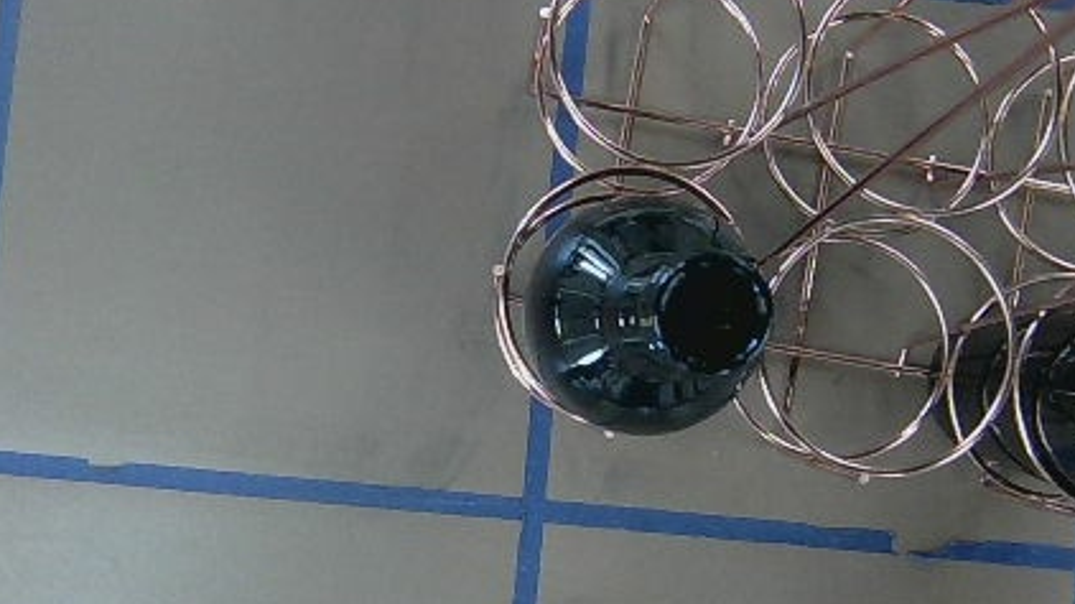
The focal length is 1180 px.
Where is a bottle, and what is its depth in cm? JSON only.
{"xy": [648, 309], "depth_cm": 25.5}
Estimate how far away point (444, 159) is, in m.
0.50
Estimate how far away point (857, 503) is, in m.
0.50
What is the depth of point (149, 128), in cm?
50.3
